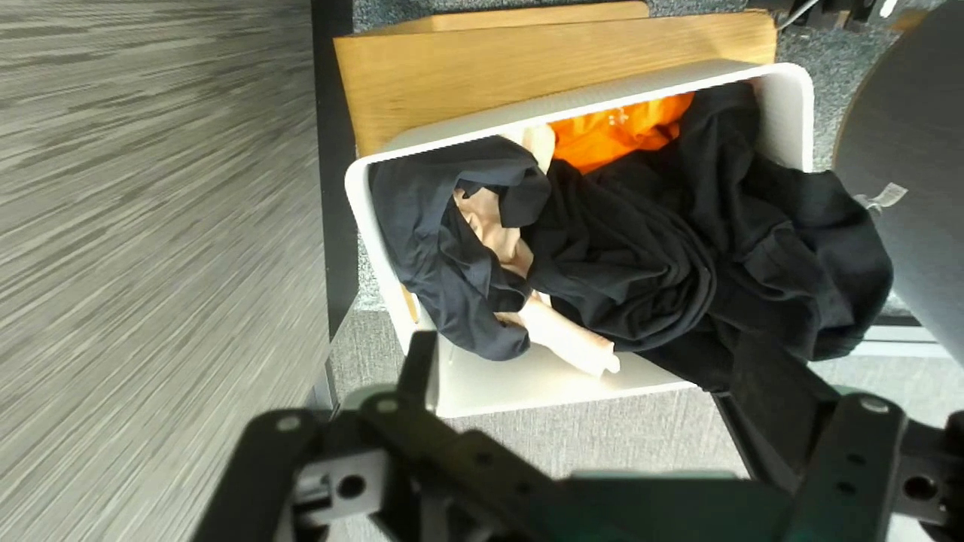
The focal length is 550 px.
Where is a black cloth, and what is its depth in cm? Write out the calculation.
Pixel: (449, 272)
Endpoints: (449, 146), (498, 359)
Apparent span = √((498 − 449)² + (359 − 146)²) = 219 px
Physical span ≈ 21.0 cm
Depth = focal length × physical span / apparent span = 550 × 21.0 / 219 = 52.7 cm
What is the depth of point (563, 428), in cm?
191.0
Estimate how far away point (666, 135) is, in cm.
54.2
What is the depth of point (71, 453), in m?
0.489
